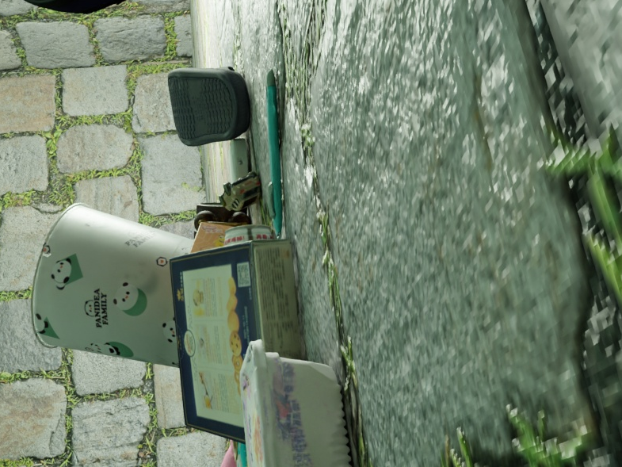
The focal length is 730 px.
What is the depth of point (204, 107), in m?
0.967
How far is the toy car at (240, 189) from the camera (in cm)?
89.0
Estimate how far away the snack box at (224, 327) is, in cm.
69.4
